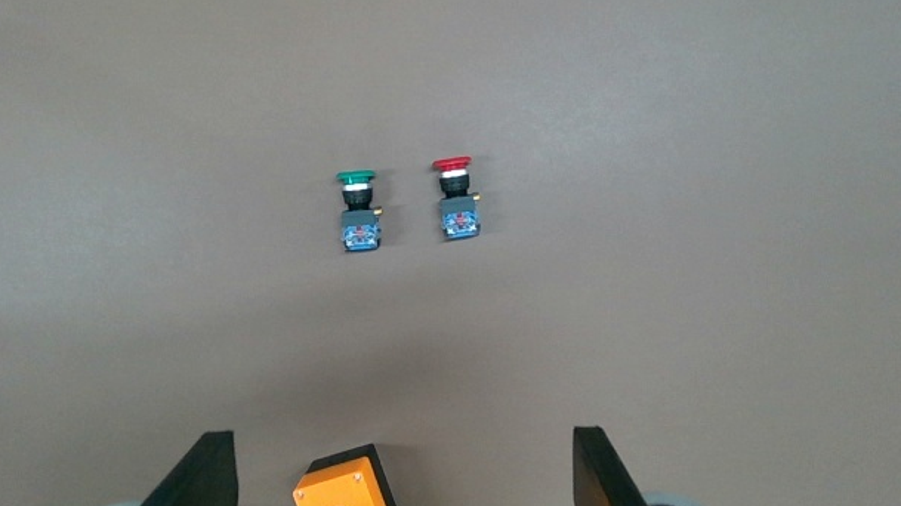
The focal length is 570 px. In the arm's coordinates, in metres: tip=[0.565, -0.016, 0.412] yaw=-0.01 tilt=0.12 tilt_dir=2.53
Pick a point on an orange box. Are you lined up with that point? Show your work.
Orange box: at (345, 505)
Going straight down, the gripper lands at: (469, 268)
Gap right in the image ≈ -0.118 m
Gap up in the image ≈ -0.220 m
Image right, in the arm's axes = (cos(yaw), sin(yaw)) = (cos(-0.01), sin(-0.01)) = (1.000, -0.010)
Image up, in the arm's axes = (-sin(yaw), cos(yaw)) = (0.010, 1.000)
Move = gap right × image right + gap up × image up = -0.118 × (1.000, -0.010) + (-0.220) × (0.010, 1.000) = (-0.120, -0.219) m
New position = tip + move = (0.565, -0.016) + (-0.120, -0.219) = (0.445, -0.235) m
Length of the move = √((-0.120)² + (-0.219)²) = 0.250 m
Lined up (within 0.02 m)? 0.250 ≥ 0.02, so no
